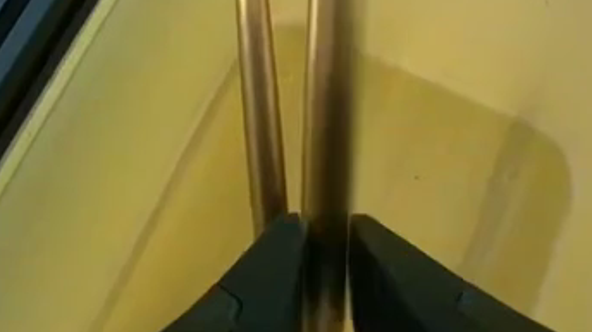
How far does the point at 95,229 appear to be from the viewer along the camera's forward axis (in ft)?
0.514

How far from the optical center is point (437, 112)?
6.57 inches

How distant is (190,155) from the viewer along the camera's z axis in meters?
0.165

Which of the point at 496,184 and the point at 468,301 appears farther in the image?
the point at 496,184

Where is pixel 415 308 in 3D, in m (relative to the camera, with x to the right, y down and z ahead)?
(0.015, 0.018, 0.070)

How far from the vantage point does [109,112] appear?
0.539 feet

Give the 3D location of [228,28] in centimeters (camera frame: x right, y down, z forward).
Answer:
(-2.1, -4.2, 16.9)

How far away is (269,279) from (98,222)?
9.7cm

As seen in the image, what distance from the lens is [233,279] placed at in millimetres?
76

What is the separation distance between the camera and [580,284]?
0.515ft

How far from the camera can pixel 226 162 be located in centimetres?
16.5

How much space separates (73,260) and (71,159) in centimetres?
2.9

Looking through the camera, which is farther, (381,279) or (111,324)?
(111,324)

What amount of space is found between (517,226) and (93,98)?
129 millimetres

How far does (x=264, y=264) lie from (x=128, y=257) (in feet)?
0.282

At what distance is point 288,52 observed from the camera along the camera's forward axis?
0.167m

